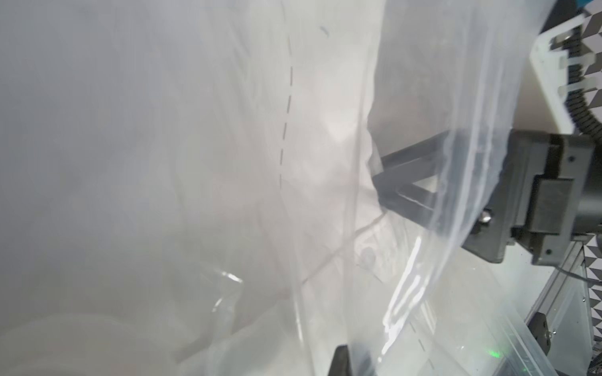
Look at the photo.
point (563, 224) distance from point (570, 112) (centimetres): 6.2
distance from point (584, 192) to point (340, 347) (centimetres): 15.6
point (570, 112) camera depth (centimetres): 14.1
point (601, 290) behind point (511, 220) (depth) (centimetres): 42.3
